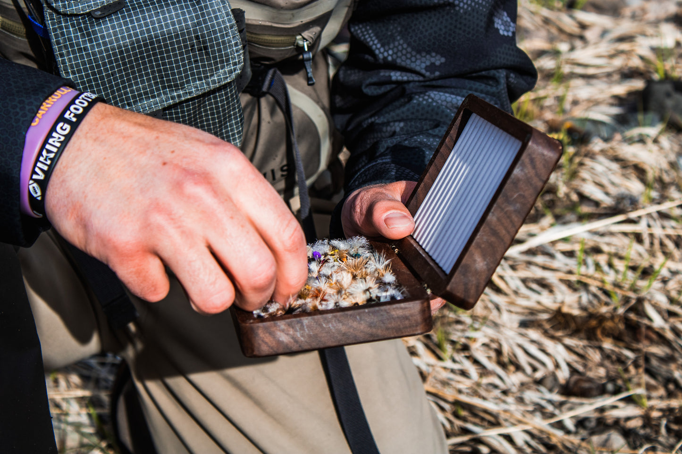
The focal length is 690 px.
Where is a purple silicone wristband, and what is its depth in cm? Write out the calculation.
Location: (39, 137)
Endpoints: (21, 212), (63, 86)
Apparent size = √((63 - 21)² + (212 - 86)²) = 133 px
Physical size ≈ 6.3 cm
Distance = focal length · physical size / apparent size = 690 · 6.3 / 133 = 32.7 cm
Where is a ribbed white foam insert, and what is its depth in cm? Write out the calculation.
Location: (464, 189)
Endpoints: (431, 256), (496, 127)
Apparent size = √((496 - 431)² + (256 - 127)²) = 144 px
Physical size ≈ 8.1 cm
Distance = focal length · physical size / apparent size = 690 · 8.1 / 144 = 38.8 cm
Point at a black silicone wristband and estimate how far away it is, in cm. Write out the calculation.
Location: (56, 148)
Endpoints: (29, 204), (86, 92)
Apparent size = √((86 - 29)² + (204 - 92)²) = 126 px
Physical size ≈ 6.0 cm
Distance = focal length · physical size / apparent size = 690 · 6.0 / 126 = 32.9 cm
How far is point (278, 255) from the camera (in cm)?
33.6
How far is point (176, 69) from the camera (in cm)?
45.0
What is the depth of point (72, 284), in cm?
48.5
